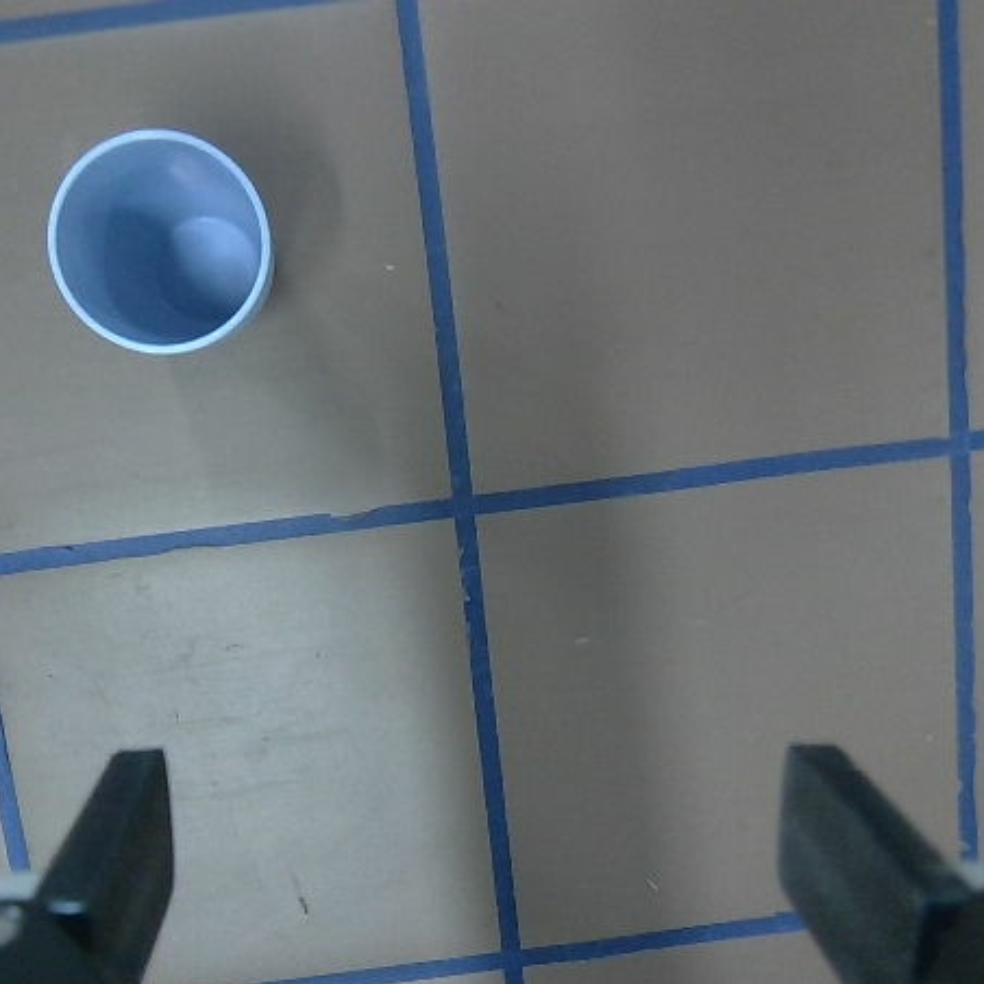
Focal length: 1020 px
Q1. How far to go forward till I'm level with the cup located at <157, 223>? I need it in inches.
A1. Approximately 12.3in

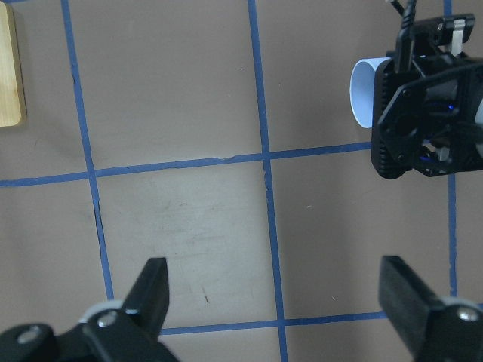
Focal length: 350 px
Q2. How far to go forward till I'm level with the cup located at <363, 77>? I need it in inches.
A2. Approximately 11.1in

